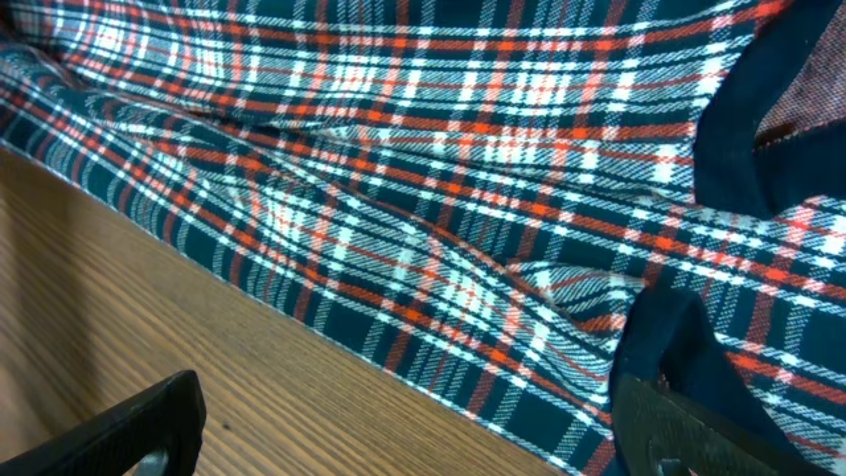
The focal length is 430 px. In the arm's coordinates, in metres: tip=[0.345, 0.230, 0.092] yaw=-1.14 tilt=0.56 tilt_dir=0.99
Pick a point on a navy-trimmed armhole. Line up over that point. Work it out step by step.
Navy-trimmed armhole: at (738, 187)
Spot straight below the gripper: (483, 331)
Offset right in the image ≈ 0.084 m
Offset up in the image ≈ 0.053 m
Image right, in the arm's axes = (cos(yaw), sin(yaw)) = (cos(-1.14), sin(-1.14)) = (0.418, -0.909)
Image up, in the arm's axes = (-sin(yaw), cos(yaw)) = (0.909, 0.418)
Move = offset right · image right + offset up · image up = 0.084 · (0.418, -0.909) + 0.053 · (0.909, 0.418) = (0.083, -0.054) m
Target = tip + move = (0.345, 0.230) + (0.083, -0.054) = (0.428, 0.176) m
Length of the move = √(0.083² + (-0.054)²) = 0.099 m
Lined up to begin with (within 0.02 m)? 0.099 ≥ 0.02, so no
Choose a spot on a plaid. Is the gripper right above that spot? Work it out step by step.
Plaid: at (410, 160)
Spot straight below the gripper: (483, 331)
Offset right in the image ≈ -0.037 m
Offset up in the image ≈ 0.074 m
Image right, in the arm's axes = (cos(yaw), sin(yaw)) = (cos(-1.14), sin(-1.14)) = (0.418, -0.909)
Image up, in the arm's axes = (-sin(yaw), cos(yaw)) = (0.909, 0.418)
Move = offset right · image right + offset up · image up = -0.037 · (0.418, -0.909) + 0.074 · (0.909, 0.418) = (0.052, 0.065) m
Target = tip + move = (0.345, 0.230) + (0.052, 0.065) = (0.397, 0.295) m
Length of the move = √(0.052² + 0.065²) = 0.083 m
Lined up (within 0.02 m)? 0.083 ≥ 0.02, so no
